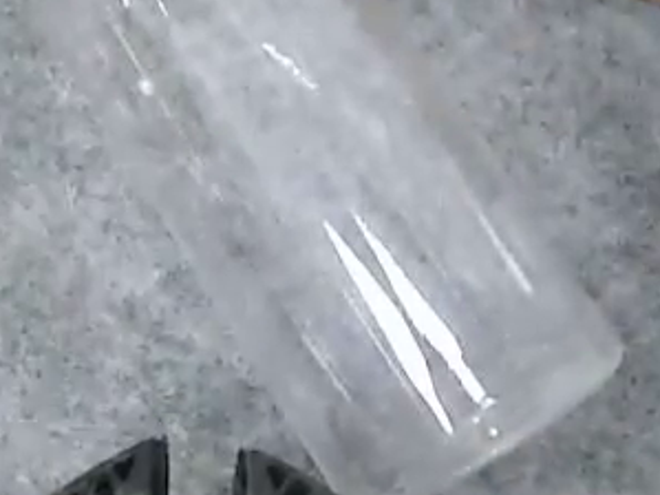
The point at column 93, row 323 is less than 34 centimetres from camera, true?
yes

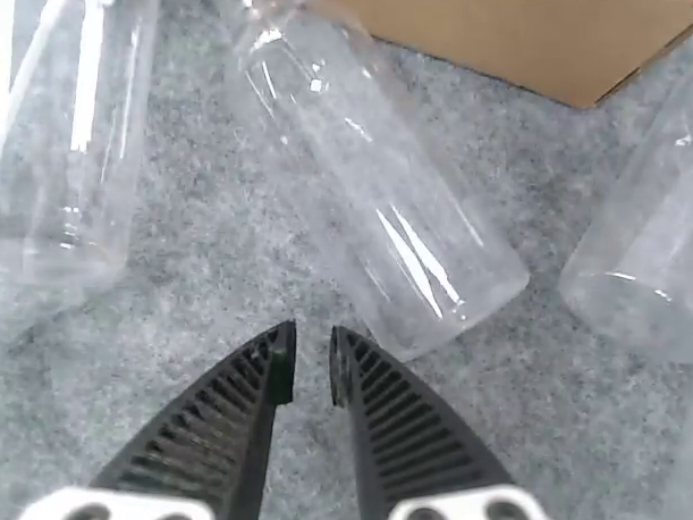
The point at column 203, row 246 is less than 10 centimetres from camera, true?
no

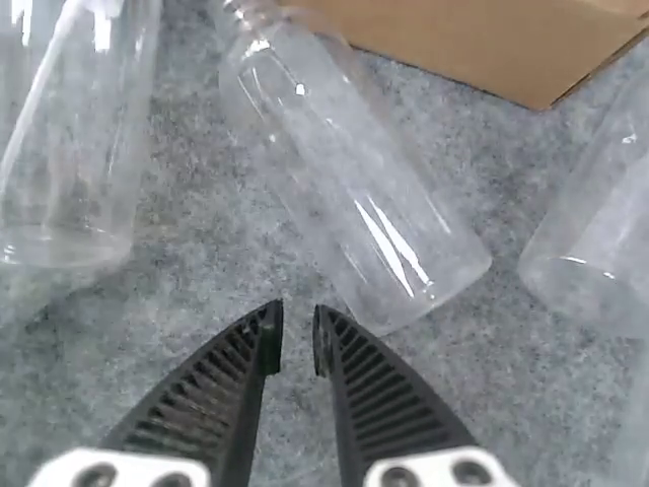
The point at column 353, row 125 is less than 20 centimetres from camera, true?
yes

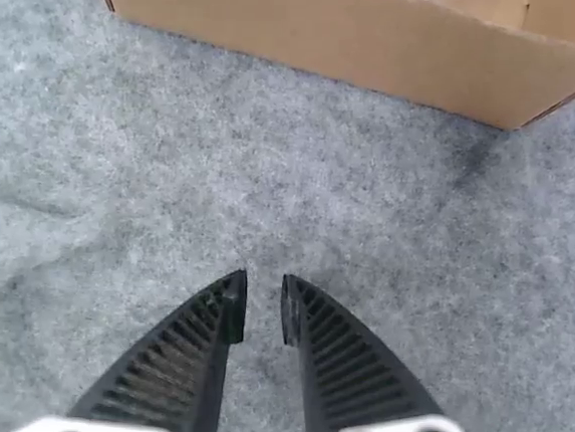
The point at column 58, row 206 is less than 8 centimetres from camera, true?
no

